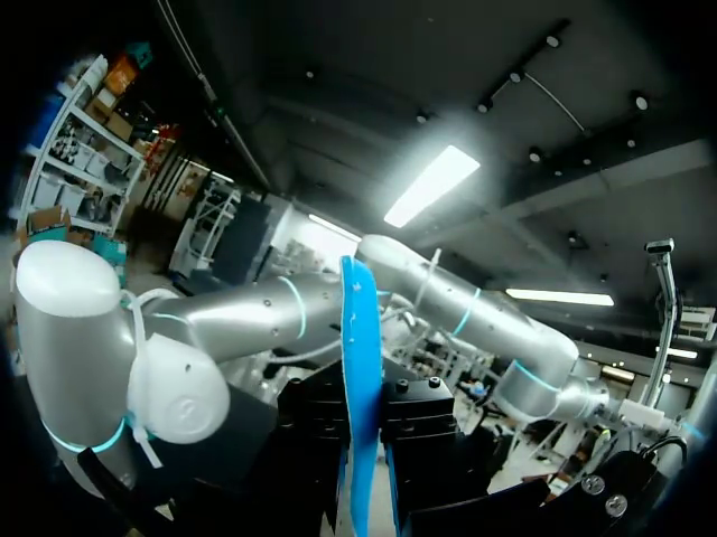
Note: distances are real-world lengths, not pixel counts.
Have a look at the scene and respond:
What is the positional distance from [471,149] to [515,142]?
521 mm

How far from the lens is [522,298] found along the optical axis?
4.23 metres

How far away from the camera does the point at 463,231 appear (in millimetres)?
3349

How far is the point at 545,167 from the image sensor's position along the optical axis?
163.5 centimetres

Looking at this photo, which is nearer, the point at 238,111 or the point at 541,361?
the point at 541,361

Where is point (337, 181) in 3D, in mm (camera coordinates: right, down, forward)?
(-499, -1695, 4047)

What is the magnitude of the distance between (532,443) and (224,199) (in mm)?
6872

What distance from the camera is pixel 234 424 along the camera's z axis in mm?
480

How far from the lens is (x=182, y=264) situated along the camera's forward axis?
11.107 feet

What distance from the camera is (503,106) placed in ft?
4.50

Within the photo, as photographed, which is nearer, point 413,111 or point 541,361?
point 541,361

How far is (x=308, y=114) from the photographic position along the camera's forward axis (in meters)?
2.65

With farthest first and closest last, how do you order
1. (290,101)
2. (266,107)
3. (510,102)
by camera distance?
(266,107) > (290,101) > (510,102)

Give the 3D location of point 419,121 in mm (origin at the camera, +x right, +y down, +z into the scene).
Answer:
(564, -1604, 2045)

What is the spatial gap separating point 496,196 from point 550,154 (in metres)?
0.98

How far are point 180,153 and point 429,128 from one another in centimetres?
443.0

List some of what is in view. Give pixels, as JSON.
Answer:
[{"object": "insole", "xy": [359, 380]}]

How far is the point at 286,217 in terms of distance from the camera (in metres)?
4.96
